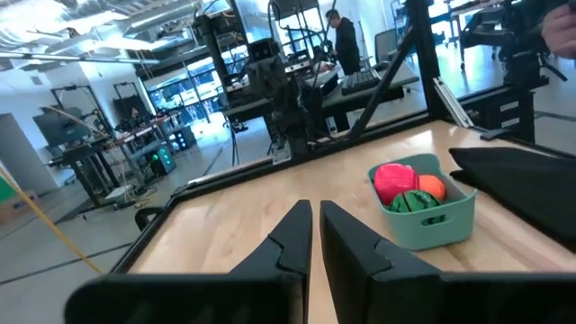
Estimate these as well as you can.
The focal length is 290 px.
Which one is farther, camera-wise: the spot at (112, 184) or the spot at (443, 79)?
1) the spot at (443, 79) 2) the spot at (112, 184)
2
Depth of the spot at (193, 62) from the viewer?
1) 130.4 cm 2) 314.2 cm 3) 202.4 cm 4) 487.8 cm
4
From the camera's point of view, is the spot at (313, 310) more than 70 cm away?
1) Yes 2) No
2
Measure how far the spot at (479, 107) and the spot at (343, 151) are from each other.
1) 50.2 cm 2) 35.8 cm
2
